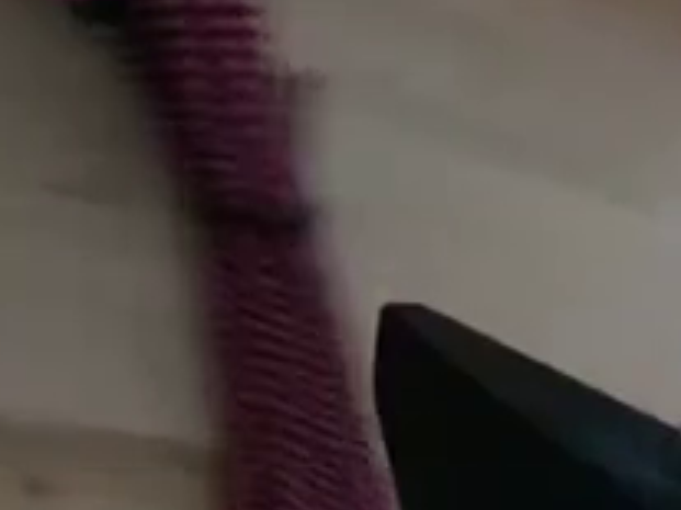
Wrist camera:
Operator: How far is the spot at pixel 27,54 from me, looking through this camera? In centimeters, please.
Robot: About 11.1 centimeters
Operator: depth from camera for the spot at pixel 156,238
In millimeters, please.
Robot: About 128 millimeters
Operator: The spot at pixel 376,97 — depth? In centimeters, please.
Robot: About 13.6 centimeters
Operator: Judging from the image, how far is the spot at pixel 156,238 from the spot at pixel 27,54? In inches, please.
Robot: About 1.1 inches
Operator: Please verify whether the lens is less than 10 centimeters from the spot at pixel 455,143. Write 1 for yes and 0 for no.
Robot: 0
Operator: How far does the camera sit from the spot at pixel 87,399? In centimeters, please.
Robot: About 13.2 centimeters
